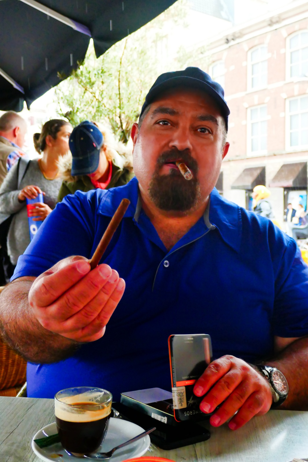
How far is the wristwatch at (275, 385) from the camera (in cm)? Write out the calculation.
Edges: (261, 364), (277, 407)
Real size ≈ 6.3 cm
Size in the image = √((277 - 261)² + (407 - 364)²) = 46 px
Focal length ≈ 500 px
Depth = focal length × real size / size in the image = 500 × 6.3 / 46 = 68.5 cm
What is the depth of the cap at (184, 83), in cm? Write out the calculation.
Edges: (140, 111), (229, 111)
Real size ≈ 15.5 cm
Size in the image = 229 - 140 = 89 px
Depth = focal length × real size / size in the image = 500 × 15.5 / 89 = 87.1 cm
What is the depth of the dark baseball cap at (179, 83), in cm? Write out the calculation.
Edges: (145, 98), (229, 111)
Real size ≈ 14.9 cm
Size in the image = √((229 - 145)² + (111 - 98)²) = 85 px
Depth = focal length × real size / size in the image = 500 × 14.9 / 85 = 87.6 cm
